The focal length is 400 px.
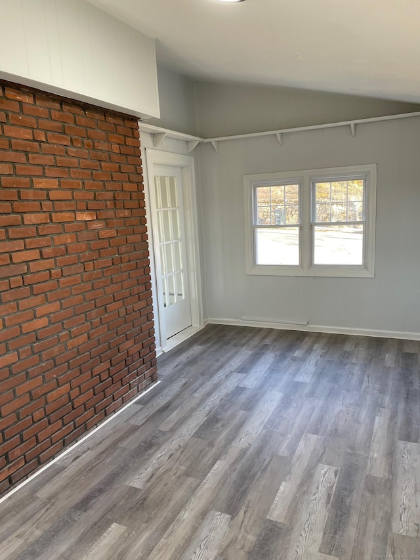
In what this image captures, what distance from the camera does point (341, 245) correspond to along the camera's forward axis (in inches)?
185

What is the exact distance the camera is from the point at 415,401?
3150 mm

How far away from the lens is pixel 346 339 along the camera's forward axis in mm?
4645

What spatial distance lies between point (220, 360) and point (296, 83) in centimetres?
293

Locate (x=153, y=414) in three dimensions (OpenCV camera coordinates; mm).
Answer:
(-454, 1075, 3170)

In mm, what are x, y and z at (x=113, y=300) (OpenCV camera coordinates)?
(-773, 164, 3189)

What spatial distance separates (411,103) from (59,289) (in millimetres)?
3857

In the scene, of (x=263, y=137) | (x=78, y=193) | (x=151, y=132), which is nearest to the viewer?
(x=78, y=193)

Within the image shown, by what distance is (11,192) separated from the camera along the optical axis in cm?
230

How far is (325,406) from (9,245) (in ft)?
8.38

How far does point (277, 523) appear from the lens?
203 centimetres

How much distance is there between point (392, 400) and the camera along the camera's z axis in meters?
3.19

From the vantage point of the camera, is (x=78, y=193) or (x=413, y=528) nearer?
(x=413, y=528)

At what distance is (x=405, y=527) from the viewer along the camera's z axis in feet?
6.43

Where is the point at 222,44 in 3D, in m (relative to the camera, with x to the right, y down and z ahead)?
(0.10, -1.88, 3.18)

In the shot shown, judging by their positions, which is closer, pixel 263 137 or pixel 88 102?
pixel 88 102

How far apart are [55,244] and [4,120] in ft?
2.55

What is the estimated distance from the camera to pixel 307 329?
4.99 metres

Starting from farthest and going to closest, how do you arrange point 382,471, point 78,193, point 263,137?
point 263,137 > point 78,193 > point 382,471

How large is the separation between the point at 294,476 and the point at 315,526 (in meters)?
0.39

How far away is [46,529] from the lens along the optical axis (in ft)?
6.79

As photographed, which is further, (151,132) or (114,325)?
(151,132)

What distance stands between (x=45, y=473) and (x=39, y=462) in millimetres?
80
